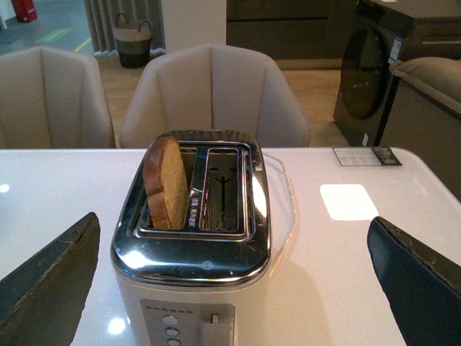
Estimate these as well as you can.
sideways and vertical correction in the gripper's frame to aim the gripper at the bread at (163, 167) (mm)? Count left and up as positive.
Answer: [53, -112]
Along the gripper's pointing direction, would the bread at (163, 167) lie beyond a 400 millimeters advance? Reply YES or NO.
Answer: NO.
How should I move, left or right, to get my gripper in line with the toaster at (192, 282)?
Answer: left
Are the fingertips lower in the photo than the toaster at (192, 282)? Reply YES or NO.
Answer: NO.
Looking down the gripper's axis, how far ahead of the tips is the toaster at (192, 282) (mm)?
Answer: 101
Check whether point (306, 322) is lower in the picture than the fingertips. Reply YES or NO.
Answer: YES.
